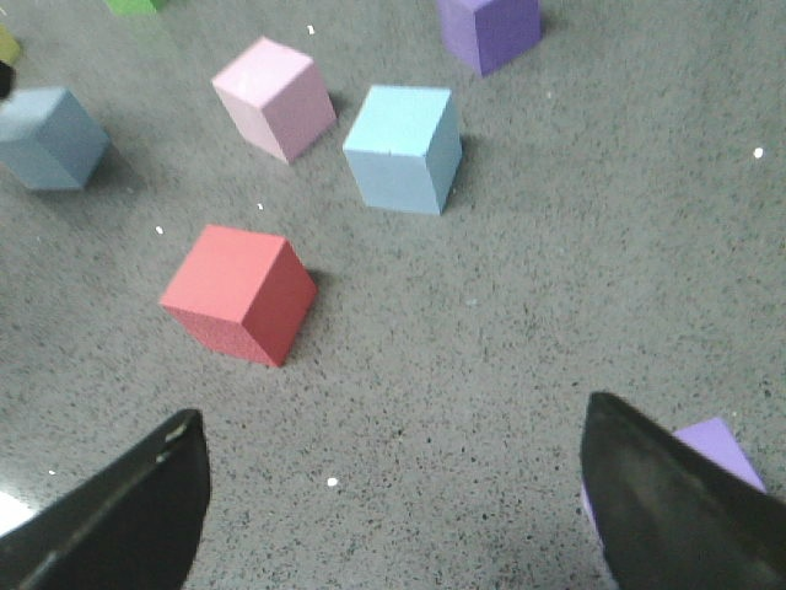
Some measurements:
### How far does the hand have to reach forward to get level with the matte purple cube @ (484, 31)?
41.0 cm or so.

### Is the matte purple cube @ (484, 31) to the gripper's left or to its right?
The answer is right.

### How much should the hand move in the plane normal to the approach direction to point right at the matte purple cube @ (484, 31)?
Move the gripper 6.7 cm to the right and 8.6 cm up.

